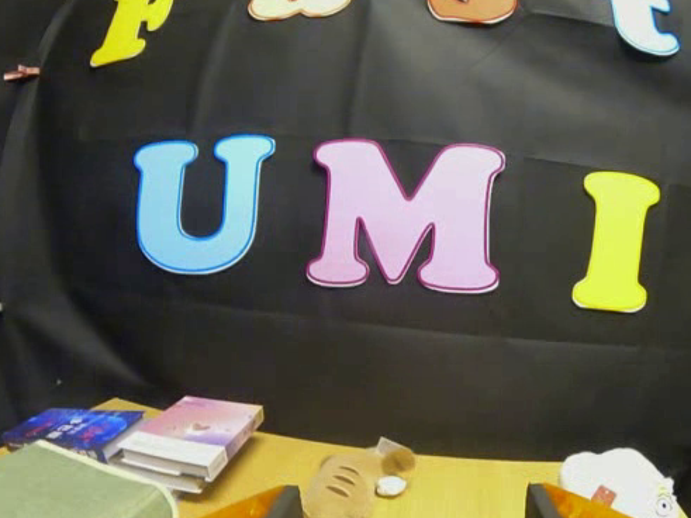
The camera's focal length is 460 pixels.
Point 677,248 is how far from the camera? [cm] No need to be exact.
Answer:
It's 76 cm away.
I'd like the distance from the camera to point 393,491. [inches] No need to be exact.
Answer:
Approximately 23 in.
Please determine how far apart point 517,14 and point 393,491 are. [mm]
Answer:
Just about 1066 mm.
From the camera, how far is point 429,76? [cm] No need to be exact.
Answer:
I'd say 84 cm.
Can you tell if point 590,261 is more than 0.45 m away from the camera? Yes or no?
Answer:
Yes.
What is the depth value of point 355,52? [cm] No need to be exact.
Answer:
Roughly 87 cm.
